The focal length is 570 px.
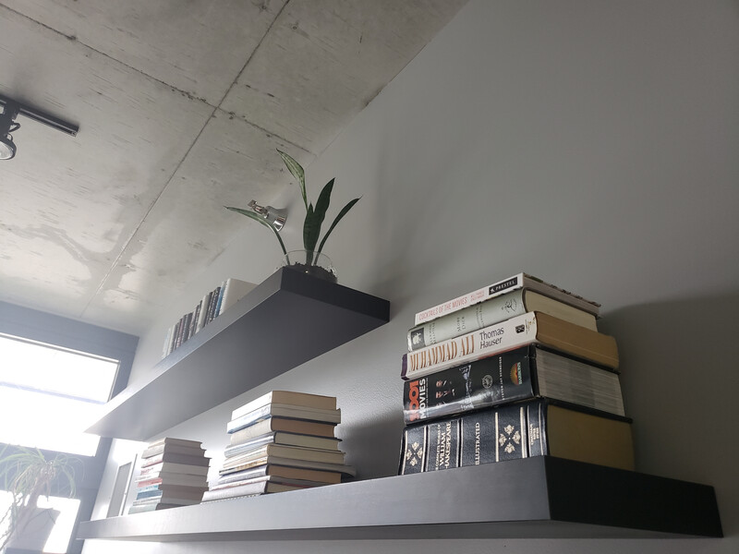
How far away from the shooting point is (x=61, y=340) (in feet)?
12.7

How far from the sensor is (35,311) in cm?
383

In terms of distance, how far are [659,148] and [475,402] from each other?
0.53 m

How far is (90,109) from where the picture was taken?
2146 millimetres

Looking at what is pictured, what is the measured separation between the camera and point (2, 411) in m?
3.53

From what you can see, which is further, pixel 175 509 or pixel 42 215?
pixel 42 215

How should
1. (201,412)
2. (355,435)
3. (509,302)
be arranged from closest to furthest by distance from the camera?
(509,302) → (355,435) → (201,412)

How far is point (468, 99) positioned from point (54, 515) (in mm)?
3093

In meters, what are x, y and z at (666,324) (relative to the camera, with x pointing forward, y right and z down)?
(0.85, 0.44, 0.07)

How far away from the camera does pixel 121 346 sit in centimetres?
407

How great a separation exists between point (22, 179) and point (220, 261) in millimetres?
951

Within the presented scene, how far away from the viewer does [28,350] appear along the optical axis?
3.76m

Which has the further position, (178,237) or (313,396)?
(178,237)

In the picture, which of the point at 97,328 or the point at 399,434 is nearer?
the point at 399,434

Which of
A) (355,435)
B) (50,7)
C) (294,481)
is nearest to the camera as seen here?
(294,481)

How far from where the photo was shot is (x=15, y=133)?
2.28m

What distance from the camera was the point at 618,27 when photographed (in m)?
1.11

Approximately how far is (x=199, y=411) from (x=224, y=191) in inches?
38.6

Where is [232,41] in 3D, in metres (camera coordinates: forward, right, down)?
(1.83, -0.44, -0.75)

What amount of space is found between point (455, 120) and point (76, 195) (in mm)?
1963

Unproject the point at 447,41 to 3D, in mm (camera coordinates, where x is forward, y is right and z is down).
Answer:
(1652, 225, -682)

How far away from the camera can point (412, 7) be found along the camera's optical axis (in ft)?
5.43

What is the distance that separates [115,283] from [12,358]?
0.94m
